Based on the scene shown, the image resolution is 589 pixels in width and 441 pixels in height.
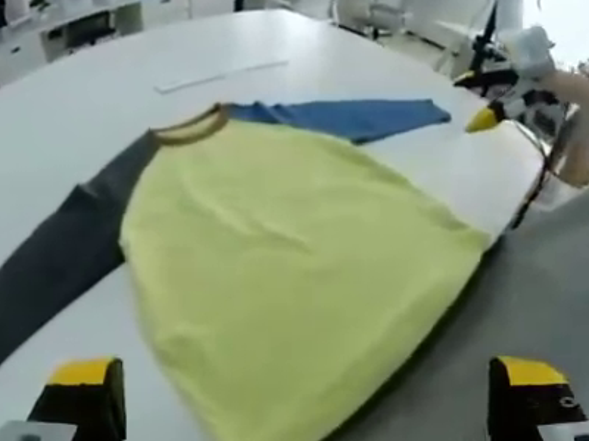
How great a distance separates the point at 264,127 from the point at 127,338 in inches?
13.80

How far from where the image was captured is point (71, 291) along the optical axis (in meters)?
0.249

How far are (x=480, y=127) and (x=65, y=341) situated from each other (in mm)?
545

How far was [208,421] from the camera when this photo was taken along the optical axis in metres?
0.195

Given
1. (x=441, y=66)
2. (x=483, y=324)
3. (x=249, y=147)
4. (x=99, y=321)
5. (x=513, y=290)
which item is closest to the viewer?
(x=99, y=321)

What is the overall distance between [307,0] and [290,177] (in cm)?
240.3

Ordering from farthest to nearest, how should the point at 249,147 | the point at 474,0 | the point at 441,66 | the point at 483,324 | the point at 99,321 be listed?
the point at 474,0 → the point at 441,66 → the point at 249,147 → the point at 483,324 → the point at 99,321

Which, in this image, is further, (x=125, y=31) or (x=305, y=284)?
(x=125, y=31)

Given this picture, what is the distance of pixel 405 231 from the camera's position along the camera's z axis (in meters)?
0.347

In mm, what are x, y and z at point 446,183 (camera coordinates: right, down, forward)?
(225, -57, 422)

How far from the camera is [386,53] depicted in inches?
33.14

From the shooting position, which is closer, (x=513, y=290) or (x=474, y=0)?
(x=513, y=290)

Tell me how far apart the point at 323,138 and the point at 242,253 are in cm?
22.8

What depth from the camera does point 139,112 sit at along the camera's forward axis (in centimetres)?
47.8

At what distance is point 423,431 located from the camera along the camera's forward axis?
20.0cm

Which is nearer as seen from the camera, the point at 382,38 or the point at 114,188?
the point at 114,188

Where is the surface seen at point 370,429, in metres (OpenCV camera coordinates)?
(0.059, 0.166, 0.202)

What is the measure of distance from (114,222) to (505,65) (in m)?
0.616

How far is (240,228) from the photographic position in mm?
326

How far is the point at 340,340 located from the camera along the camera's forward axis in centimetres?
25.3

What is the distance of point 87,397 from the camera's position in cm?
6.4

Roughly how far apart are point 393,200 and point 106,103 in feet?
1.792

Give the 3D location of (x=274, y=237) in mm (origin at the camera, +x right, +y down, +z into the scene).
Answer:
(-21, 17, 323)
